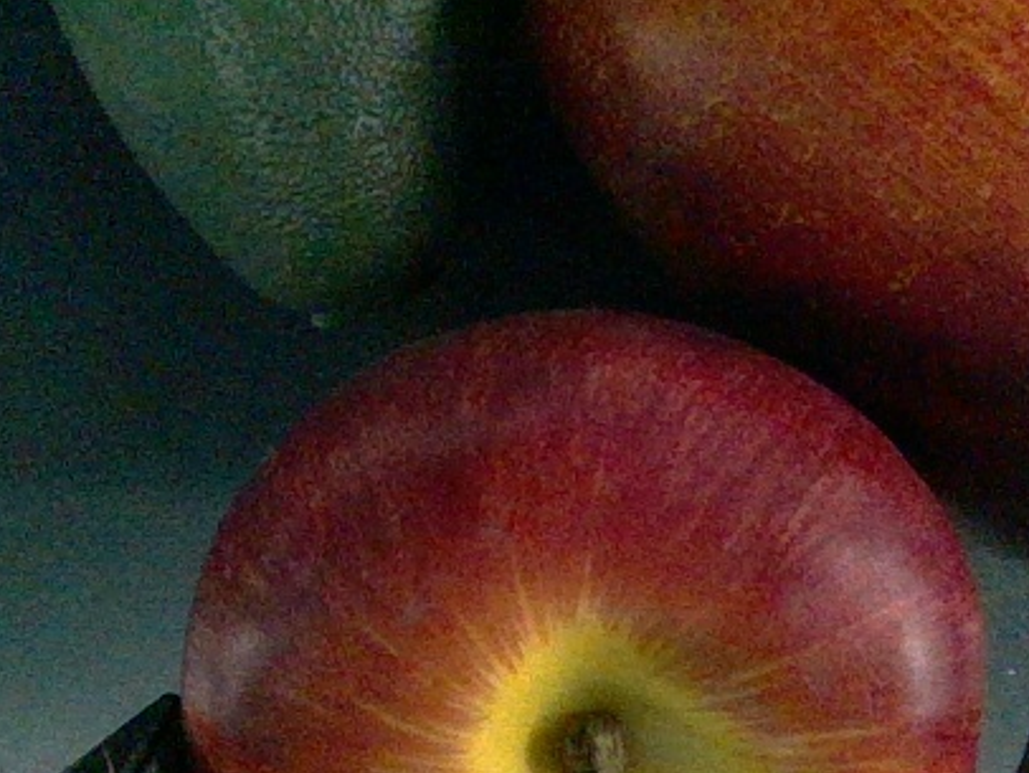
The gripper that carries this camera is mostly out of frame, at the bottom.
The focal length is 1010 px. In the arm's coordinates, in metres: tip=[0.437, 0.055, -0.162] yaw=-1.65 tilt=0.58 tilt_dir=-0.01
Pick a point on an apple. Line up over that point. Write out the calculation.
Apple: pixel (589, 693)
Spot straight below the gripper: (603, 739)
Error right in the image ~ -0.003 m
Error up in the image ~ 0.007 m
Image right, in the arm's axes = (cos(yaw), sin(yaw)) = (cos(-1.65), sin(-1.65)) = (-0.079, -0.997)
Image up, in the arm's axes = (-sin(yaw), cos(yaw)) = (0.997, -0.079)
Move = error right * image right + error up * image up = -0.003 * (-0.079, -0.997) + 0.007 * (0.997, -0.079) = (0.007, 0.002) m
Goal = tip + move = (0.437, 0.055) + (0.007, 0.002) = (0.444, 0.057) m
Distance to move = sqrt(0.007**2 + 0.002**2) = 0.007 m
Lined up to begin with (within 0.02 m)? 0.007 < 0.02, so yes
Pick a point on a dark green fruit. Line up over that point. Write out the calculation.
Dark green fruit: pixel (259, 72)
Spot straight below the gripper: (603, 739)
Error right in the image ~ -0.035 m
Error up in the image ~ 0.064 m
Image right, in the arm's axes = (cos(yaw), sin(yaw)) = (cos(-1.65), sin(-1.65)) = (-0.079, -0.997)
Image up, in the arm's axes = (-sin(yaw), cos(yaw)) = (0.997, -0.079)
Move = error right * image right + error up * image up = -0.035 * (-0.079, -0.997) + 0.064 * (0.997, -0.079) = (0.067, 0.030) m
Goal = tip + move = (0.437, 0.055) + (0.067, 0.030) = (0.504, 0.085) m
Distance to move = sqrt(0.067**2 + 0.030**2) = 0.073 m
Lined up to begin with (within 0.02 m)? 0.073 >= 0.02, so no
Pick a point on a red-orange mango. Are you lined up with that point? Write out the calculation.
Red-orange mango: pixel (931, 176)
Spot straight below the gripper: (603, 739)
Error right in the image ~ 0.027 m
Error up in the image ~ 0.052 m
Image right, in the arm's axes = (cos(yaw), sin(yaw)) = (cos(-1.65), sin(-1.65)) = (-0.079, -0.997)
Image up, in the arm's axes = (-sin(yaw), cos(yaw)) = (0.997, -0.079)
Move = error right * image right + error up * image up = 0.027 * (-0.079, -0.997) + 0.052 * (0.997, -0.079) = (0.050, -0.031) m
Goal = tip + move = (0.437, 0.055) + (0.050, -0.031) = (0.487, 0.024) m
Distance to move = sqrt(0.050**2 + (-0.031)**2) = 0.059 m
Lined up (within 0.02 m)? 0.059 >= 0.02, so no
